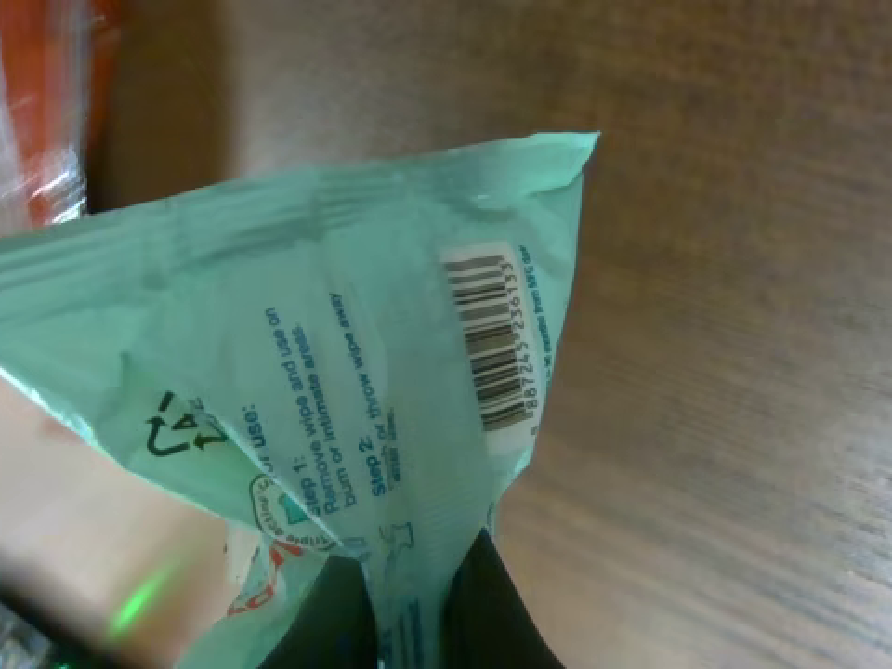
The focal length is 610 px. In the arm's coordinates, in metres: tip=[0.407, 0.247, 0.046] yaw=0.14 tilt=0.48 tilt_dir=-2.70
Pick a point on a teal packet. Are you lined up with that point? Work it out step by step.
Teal packet: at (283, 331)
Going straight down, the gripper lands at: (518, 374)
Offset right in the picture ≈ -0.017 m
Offset up in the picture ≈ 0.038 m
Picture right, in the arm's axes = (cos(yaw), sin(yaw)) = (cos(0.14), sin(0.14)) = (0.990, 0.140)
Picture up, in the arm's axes = (-sin(yaw), cos(yaw)) = (-0.140, 0.990)
Move = offset right × picture right + offset up × picture up = -0.017 × (0.990, 0.140) + 0.038 × (-0.140, 0.990) = (-0.022, 0.035) m
New position = tip + move = (0.407, 0.247) + (-0.022, 0.035) = (0.385, 0.282) m
Distance to move = √((-0.022)² + 0.035²) = 0.041 m
Lined up (within 0.02 m)? 0.041 ≥ 0.02, so no
